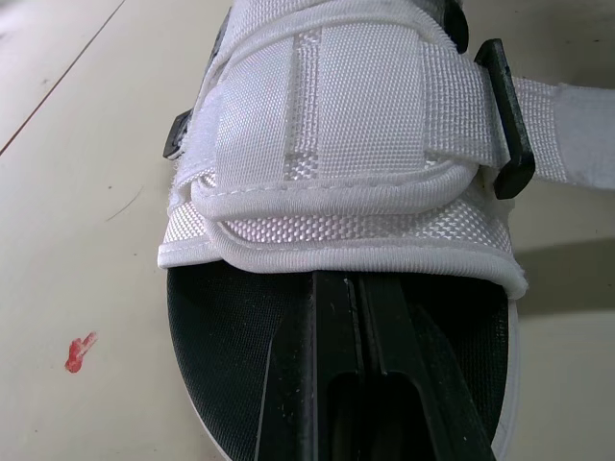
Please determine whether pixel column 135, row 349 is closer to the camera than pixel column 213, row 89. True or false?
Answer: false
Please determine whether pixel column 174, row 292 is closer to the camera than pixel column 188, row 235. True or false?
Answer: false
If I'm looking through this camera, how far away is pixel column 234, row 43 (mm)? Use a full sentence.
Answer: From the viewpoint of this photo, pixel column 234, row 43 is 92 millimeters away.
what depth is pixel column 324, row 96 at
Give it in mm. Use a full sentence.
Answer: From the lens, pixel column 324, row 96 is about 78 millimeters away.
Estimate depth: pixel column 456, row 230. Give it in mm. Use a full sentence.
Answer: Along the camera's viewing axis, pixel column 456, row 230 is 77 millimeters out.
